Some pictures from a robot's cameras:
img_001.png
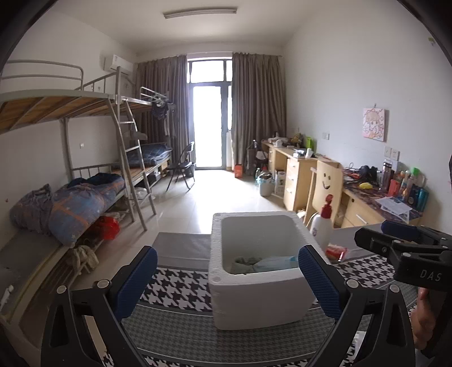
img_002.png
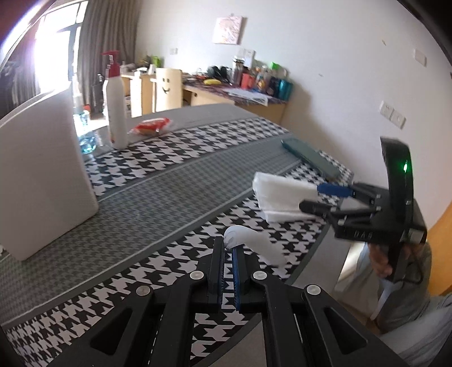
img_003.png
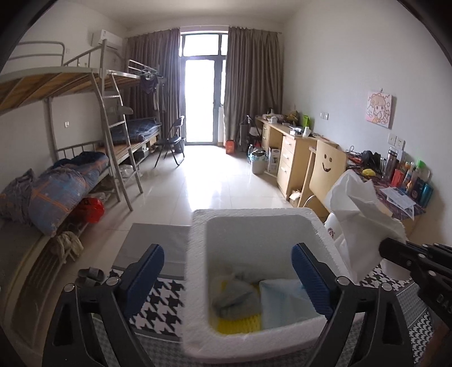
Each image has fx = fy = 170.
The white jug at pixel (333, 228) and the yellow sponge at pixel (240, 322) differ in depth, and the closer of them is the yellow sponge.
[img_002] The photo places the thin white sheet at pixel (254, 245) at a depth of 0.12 m.
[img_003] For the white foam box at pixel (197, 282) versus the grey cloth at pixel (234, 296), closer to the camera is the white foam box.
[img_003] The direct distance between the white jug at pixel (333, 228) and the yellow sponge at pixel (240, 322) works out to 0.22 m.
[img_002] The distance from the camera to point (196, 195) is 0.24 m.
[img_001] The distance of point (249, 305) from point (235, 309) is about 0.02 m.
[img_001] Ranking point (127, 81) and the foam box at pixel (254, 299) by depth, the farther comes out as point (127, 81).
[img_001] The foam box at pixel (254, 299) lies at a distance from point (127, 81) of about 4.22 m.
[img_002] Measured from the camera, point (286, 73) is 0.93 m away.
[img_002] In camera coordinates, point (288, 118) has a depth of 1.09 m.
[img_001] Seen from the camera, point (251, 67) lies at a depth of 2.87 m.
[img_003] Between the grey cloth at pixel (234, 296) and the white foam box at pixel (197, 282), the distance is 0.07 m.
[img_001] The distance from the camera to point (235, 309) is 0.21 m.
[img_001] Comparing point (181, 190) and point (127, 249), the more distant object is point (181, 190).
